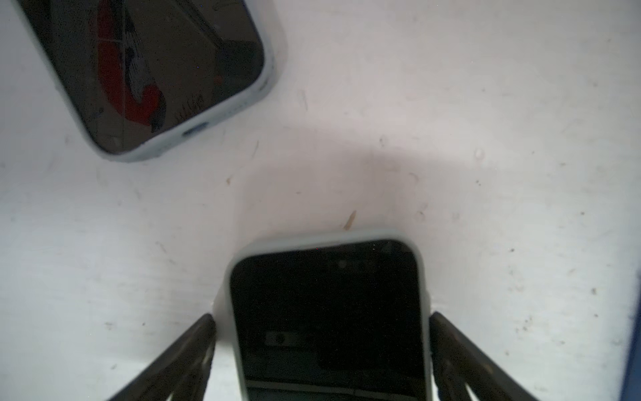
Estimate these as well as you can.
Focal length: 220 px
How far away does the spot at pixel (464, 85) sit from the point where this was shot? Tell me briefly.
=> Close to 8.3 centimeters.
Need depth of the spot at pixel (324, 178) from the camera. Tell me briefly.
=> 8.8 centimeters or so.
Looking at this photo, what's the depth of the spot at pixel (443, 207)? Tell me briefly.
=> Looks like 8.9 centimeters.
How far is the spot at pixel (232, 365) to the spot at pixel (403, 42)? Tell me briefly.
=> About 13.8 centimeters.
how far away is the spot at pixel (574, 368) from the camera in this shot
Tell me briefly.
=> 9.6 centimeters from the camera.
